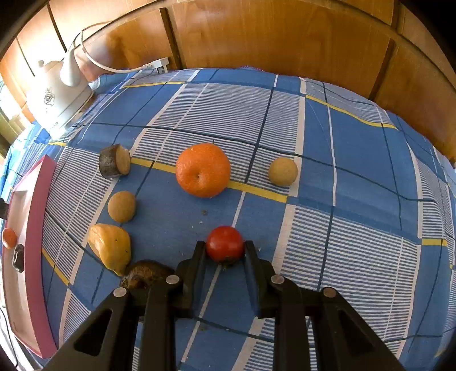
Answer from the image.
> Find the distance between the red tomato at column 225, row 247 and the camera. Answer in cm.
~10.6 cm.
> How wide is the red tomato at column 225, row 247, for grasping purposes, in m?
~0.025 m.
